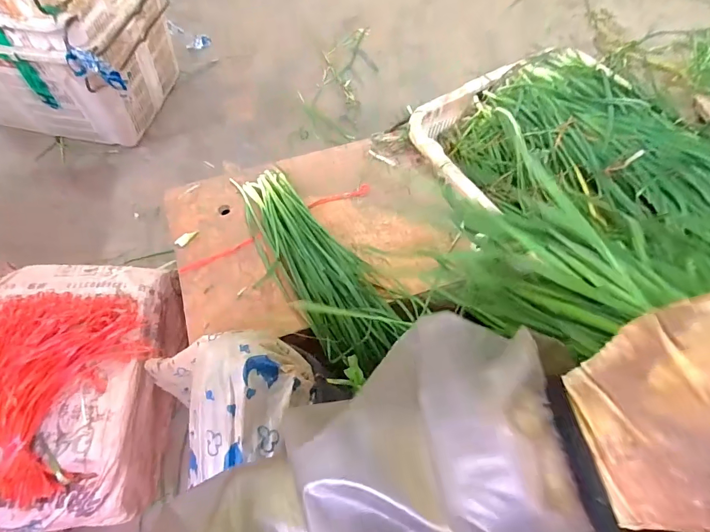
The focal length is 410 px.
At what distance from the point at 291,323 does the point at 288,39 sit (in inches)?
52.41

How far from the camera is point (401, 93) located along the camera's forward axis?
141.5cm

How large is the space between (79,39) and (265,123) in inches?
22.42

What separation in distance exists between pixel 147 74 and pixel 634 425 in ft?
4.62

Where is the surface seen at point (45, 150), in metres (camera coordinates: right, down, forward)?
(-1.017, -0.379, 1.230)

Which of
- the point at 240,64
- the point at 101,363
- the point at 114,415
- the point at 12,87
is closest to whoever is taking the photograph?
the point at 114,415

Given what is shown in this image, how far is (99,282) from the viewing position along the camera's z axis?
0.81m

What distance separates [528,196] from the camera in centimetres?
79.0

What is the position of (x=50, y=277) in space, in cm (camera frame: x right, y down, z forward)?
(-66.0, 2.5, 81.5)

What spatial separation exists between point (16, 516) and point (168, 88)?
1.23 meters

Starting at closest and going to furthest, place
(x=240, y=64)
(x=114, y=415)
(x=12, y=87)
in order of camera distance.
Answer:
(x=114, y=415), (x=12, y=87), (x=240, y=64)

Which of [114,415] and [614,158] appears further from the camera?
[614,158]

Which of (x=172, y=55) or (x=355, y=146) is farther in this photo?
(x=172, y=55)

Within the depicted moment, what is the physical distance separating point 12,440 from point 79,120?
0.90 metres

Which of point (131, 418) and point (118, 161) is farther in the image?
point (118, 161)

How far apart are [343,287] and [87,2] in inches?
35.36

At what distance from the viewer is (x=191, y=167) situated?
120.8 cm

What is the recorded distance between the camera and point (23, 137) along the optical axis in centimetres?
123.4

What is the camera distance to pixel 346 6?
1.55 m

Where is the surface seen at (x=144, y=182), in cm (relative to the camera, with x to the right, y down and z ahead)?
(-63.2, -25.0, 115.0)

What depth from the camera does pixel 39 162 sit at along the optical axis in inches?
47.37

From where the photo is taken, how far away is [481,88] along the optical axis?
904mm

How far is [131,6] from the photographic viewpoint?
1.02m
